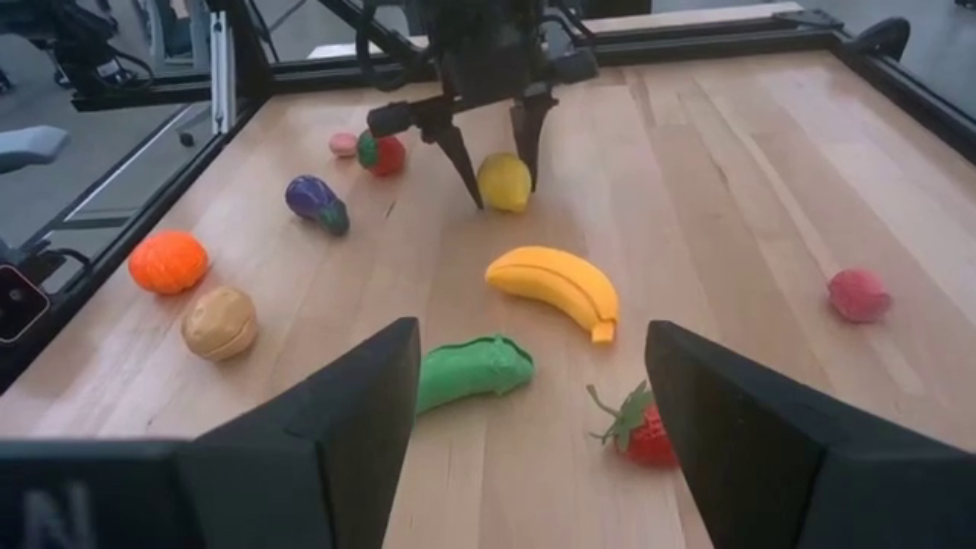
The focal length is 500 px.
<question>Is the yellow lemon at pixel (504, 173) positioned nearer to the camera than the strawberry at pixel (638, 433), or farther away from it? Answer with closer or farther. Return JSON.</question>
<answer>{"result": "farther"}</answer>
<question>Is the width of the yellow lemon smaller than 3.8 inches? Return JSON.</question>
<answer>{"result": true}</answer>
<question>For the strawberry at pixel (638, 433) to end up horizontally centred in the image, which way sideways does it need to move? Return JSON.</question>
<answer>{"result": "left"}</answer>
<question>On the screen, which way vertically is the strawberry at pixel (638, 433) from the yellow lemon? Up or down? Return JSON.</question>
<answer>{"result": "down"}</answer>
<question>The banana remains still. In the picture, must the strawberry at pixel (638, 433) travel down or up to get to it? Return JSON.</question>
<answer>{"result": "up"}</answer>
